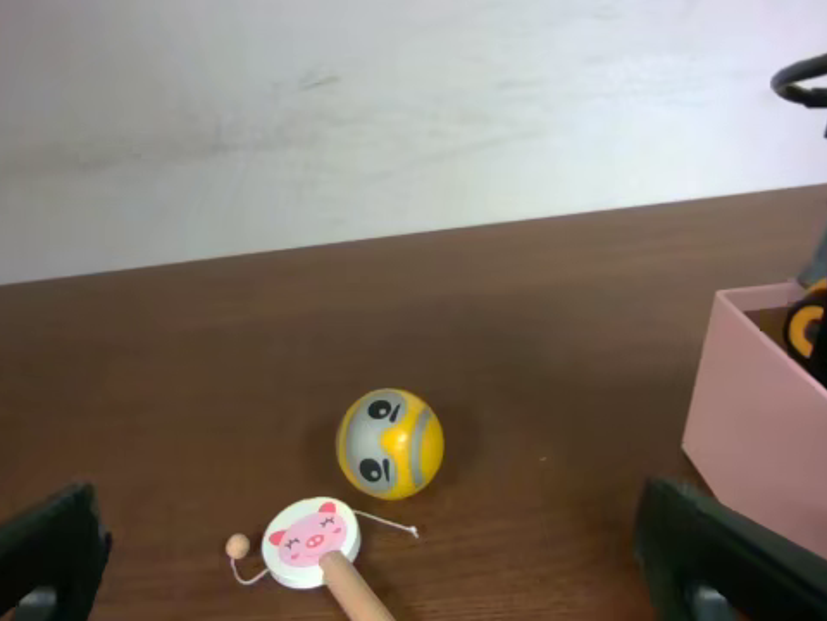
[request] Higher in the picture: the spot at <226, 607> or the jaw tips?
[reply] In the picture, the jaw tips appear higher than the spot at <226, 607>.
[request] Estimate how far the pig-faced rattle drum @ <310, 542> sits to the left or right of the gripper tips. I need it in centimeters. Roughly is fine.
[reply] Maybe 3 centimeters left.
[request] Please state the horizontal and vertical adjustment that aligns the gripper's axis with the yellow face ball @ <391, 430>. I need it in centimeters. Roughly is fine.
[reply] It's 1 centimeter right and 10 centimeters down in the gripper's frame.
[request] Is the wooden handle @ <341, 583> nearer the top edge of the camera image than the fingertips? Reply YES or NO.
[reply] NO.
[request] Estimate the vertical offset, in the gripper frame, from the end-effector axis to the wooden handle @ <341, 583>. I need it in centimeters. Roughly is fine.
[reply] For the arm to point straight at the wooden handle @ <341, 583>, its up/down shift in the tool frame is 15 centimeters down.
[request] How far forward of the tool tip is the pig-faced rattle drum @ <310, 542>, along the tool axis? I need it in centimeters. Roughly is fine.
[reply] 13 centimeters along the approach axis.
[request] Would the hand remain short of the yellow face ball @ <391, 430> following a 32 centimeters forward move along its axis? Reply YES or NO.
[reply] NO
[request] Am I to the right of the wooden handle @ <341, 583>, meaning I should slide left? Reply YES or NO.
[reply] YES
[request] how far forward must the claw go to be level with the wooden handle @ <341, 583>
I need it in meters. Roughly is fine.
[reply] Roughly 0.11 meters.
